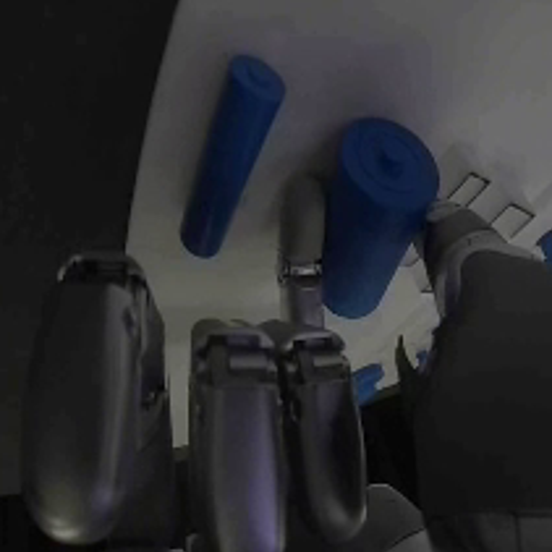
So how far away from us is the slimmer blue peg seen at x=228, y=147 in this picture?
Along the camera's viewing axis, the slimmer blue peg seen at x=228, y=147 is 83 millimeters out.
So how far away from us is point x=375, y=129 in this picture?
Along the camera's viewing axis, point x=375, y=129 is 101 millimeters out.
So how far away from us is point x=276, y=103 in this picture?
Along the camera's viewing axis, point x=276, y=103 is 77 millimeters out.
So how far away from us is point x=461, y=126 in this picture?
Along the camera's viewing axis, point x=461, y=126 is 119 millimeters out.
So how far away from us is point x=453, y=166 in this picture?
Along the camera's viewing axis, point x=453, y=166 is 135 millimeters out.
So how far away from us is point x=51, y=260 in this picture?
Along the camera's viewing axis, point x=51, y=260 is 117 millimeters out.
